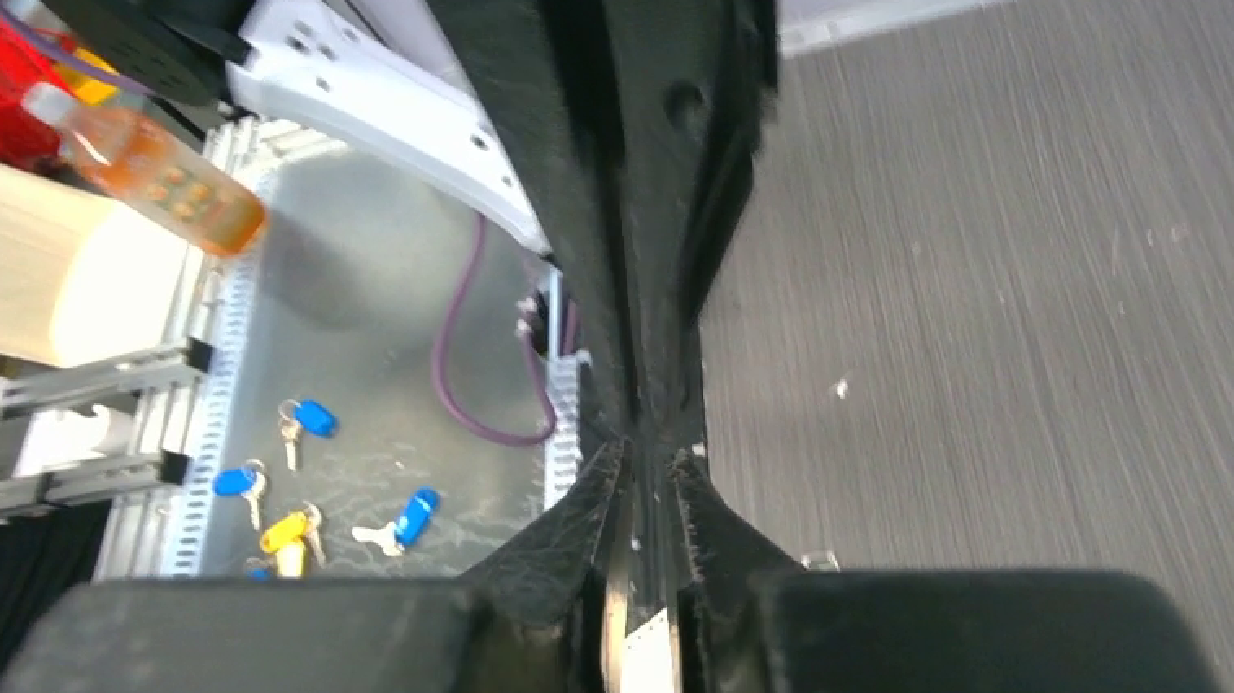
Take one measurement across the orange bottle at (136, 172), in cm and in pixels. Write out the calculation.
True size ≈ 7.7 cm
Opposite edges: (118, 199), (166, 130)
Size in pixels = √((166 − 118)² + (199 − 130)²) = 84 px
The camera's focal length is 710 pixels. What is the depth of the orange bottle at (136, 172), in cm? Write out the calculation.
Depth = focal length × true size / size in pixels = 710 × 7.7 / 84 = 65.1 cm
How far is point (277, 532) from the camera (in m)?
0.594
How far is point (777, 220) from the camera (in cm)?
56.6
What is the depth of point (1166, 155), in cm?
48.9
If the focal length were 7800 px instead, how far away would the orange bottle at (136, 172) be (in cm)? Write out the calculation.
Depth = focal length × true size / size in pixels = 7800 × 7.7 / 84 = 715.0 cm
